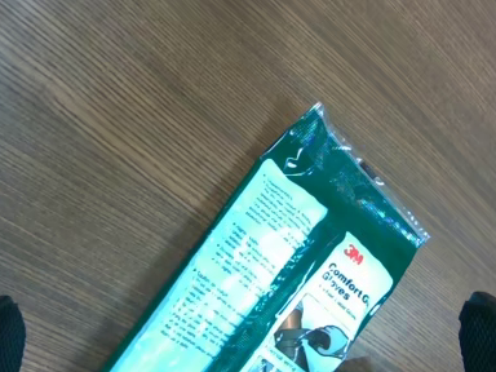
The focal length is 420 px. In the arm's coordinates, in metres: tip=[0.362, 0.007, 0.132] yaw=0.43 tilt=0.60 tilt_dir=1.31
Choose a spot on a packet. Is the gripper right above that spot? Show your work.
Packet: pixel (265, 305)
Where the gripper would land: (133, 231)
Error right in the image ≈ 0.076 m
Error up in the image ≈ -0.046 m
Image right, in the arm's axes = (cos(yaw), sin(yaw)) = (cos(0.43), sin(0.43)) = (0.909, 0.417)
Image up, in the arm's axes = (-sin(yaw), cos(yaw)) = (-0.417, 0.909)
Move = error right × image right + error up × image up = 0.076 × (0.909, 0.417) + (-0.046) × (-0.417, 0.909) = (0.088, -0.010) m
New position = tip + move = (0.362, 0.007) + (0.088, -0.010) = (0.450, -0.003) m
Distance to move = √(0.088² + (-0.010)²) = 0.089 m
Lined up (within 0.02 m)? 0.089 ≥ 0.02, so no
